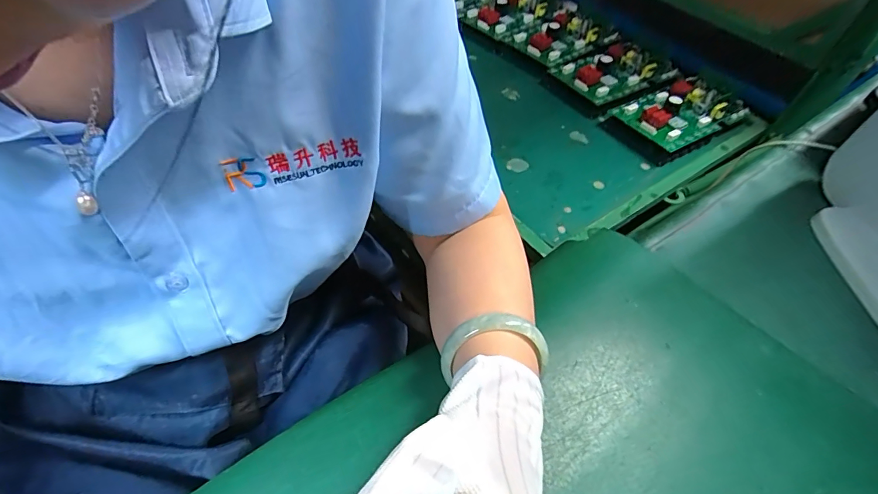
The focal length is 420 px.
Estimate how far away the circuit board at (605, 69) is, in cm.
75.3
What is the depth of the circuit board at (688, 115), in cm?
68.3
